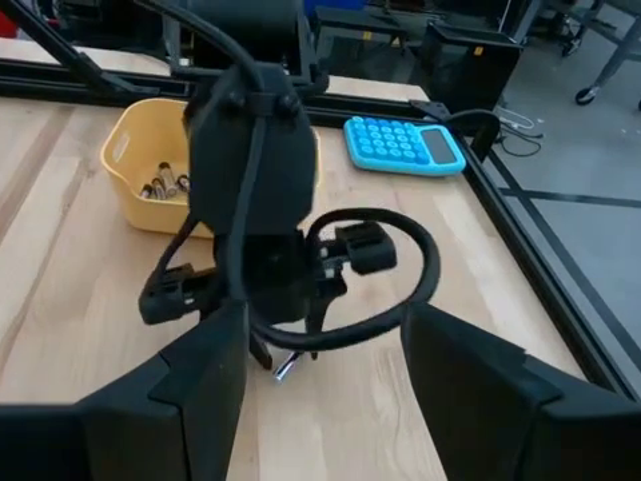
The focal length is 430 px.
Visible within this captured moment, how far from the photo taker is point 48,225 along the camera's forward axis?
0.41 meters

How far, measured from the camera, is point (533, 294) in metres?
0.48

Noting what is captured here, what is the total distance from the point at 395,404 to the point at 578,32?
16.041 ft

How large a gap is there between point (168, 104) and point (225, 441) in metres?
0.46

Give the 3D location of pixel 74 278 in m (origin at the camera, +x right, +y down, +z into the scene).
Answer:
(-0.223, 0.034, 0.371)

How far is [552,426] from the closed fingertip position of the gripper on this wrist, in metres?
0.06

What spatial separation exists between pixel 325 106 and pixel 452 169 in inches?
8.74

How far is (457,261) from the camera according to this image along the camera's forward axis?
49.4cm

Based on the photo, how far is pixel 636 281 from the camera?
2.02m

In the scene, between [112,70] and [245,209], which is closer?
[245,209]

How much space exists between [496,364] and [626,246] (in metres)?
2.58

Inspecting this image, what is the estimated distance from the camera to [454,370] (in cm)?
8.0

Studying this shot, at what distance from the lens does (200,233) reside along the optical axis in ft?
1.41

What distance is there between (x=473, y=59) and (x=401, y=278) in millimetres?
2344

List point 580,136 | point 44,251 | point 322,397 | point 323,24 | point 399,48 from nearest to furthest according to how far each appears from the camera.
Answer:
1. point 322,397
2. point 44,251
3. point 323,24
4. point 399,48
5. point 580,136

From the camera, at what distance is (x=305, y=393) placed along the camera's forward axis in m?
0.34

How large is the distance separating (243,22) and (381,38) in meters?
2.38

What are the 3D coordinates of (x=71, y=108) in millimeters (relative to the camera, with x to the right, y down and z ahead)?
(-344, -182, 567)

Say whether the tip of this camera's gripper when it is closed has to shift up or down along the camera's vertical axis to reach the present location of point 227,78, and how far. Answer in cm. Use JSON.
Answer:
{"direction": "up", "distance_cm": 9.4}

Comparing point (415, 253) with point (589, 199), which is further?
point (589, 199)

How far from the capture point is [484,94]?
2.60 m

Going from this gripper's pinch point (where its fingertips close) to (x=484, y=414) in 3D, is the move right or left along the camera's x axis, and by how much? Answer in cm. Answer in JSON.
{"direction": "right", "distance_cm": 2.5}

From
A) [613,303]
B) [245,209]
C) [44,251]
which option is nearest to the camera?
[245,209]

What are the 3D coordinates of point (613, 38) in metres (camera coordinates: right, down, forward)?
(2.230, -1.548, 3.487)

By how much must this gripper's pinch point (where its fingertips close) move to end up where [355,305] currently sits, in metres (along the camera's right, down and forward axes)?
(0.031, 0.043, 0.307)

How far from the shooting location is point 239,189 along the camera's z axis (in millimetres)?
199

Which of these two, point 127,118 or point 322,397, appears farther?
point 127,118
